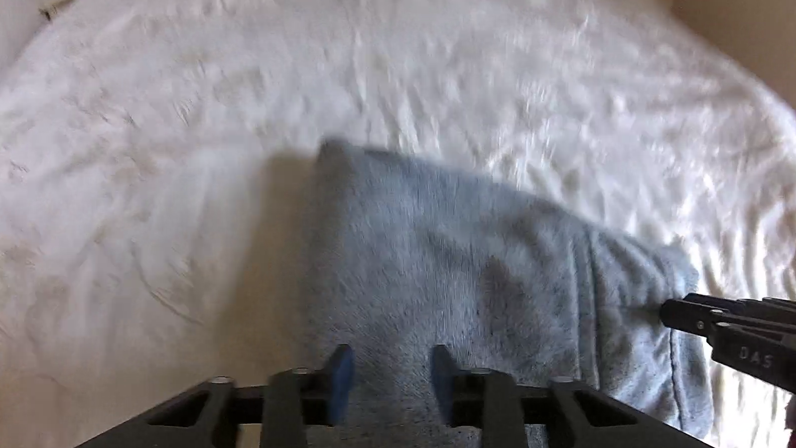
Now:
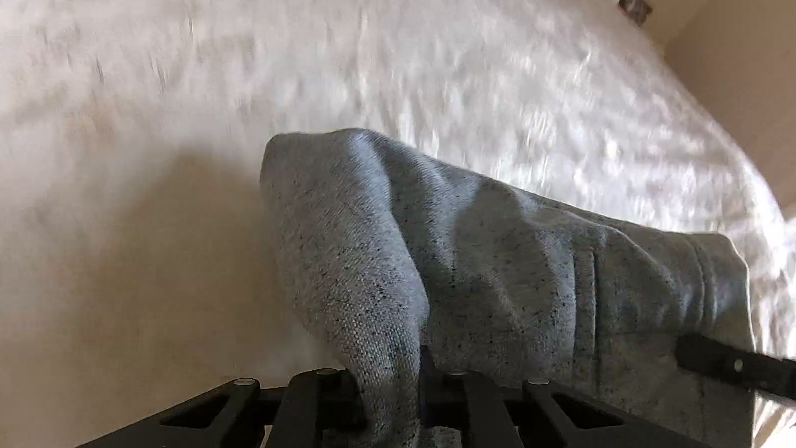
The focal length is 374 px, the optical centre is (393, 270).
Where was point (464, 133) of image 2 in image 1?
[462, 113]
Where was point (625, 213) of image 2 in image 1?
[641, 161]
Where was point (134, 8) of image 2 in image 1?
[152, 65]
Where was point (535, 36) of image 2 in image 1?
[527, 14]
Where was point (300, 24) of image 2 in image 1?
[300, 50]
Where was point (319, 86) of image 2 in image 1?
[323, 99]
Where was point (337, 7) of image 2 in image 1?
[331, 28]
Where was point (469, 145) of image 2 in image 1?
[468, 123]
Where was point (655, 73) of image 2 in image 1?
[660, 25]
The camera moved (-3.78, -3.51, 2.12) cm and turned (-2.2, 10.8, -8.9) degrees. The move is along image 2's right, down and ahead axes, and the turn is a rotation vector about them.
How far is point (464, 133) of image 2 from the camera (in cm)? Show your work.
Same point in image 1: (462, 113)
Lens distortion: too large to triangulate
Estimated depth ≈ 32.7 cm
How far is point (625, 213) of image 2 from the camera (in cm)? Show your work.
Same point in image 1: (641, 161)
Lens distortion: too large to triangulate
Estimated depth ≈ 38.7 cm
